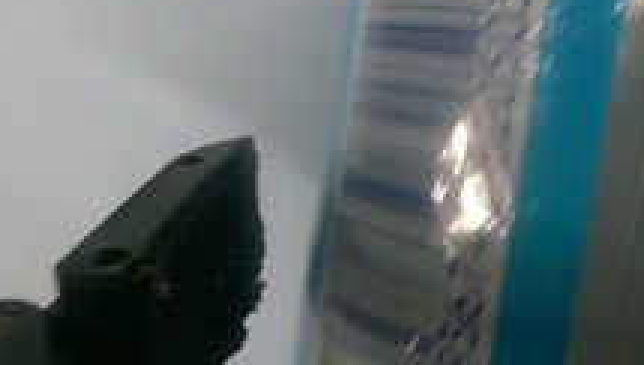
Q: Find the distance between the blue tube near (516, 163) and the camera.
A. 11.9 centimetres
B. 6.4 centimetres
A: B
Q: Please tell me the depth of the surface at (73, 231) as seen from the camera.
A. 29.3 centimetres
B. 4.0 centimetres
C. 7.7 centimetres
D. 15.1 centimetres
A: D
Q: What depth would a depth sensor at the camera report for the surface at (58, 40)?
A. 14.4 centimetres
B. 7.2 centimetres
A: A
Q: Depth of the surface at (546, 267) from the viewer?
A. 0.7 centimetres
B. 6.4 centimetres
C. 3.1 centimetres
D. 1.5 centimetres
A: B
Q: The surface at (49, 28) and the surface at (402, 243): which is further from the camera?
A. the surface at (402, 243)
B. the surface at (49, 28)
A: B
